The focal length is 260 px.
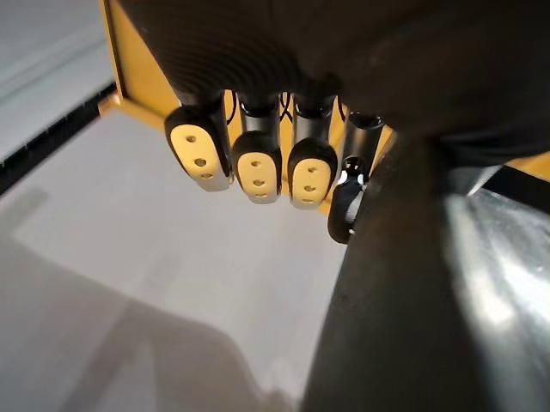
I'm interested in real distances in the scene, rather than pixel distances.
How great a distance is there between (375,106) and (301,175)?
0.138ft

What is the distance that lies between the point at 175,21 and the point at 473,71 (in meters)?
0.052

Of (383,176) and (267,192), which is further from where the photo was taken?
(267,192)

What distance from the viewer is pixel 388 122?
6.8 cm

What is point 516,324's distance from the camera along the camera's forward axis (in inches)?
1.56

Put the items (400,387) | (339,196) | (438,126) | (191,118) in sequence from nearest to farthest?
1. (400,387)
2. (438,126)
3. (191,118)
4. (339,196)

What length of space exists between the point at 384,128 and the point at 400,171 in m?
0.018

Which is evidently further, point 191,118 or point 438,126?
point 191,118

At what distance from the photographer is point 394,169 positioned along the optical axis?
7.2 cm

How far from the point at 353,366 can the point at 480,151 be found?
0.187 ft

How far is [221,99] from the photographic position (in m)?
0.079

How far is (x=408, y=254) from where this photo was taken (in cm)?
4.8

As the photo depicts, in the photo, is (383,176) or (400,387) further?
(383,176)

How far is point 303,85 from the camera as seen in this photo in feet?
0.223

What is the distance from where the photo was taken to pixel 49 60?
34.15 inches

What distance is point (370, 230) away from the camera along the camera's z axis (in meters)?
0.066

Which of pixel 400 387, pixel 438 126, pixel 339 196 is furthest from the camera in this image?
pixel 339 196

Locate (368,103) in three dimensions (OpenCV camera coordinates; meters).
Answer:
(0.020, -0.027, 0.062)

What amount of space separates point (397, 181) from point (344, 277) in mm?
28

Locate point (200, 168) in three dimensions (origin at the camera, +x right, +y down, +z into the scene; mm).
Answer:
(-34, -19, 107)

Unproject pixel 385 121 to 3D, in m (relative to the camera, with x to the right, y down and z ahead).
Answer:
(0.027, -0.024, 0.068)

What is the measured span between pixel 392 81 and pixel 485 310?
45 mm

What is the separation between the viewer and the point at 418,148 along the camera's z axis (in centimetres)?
6.7
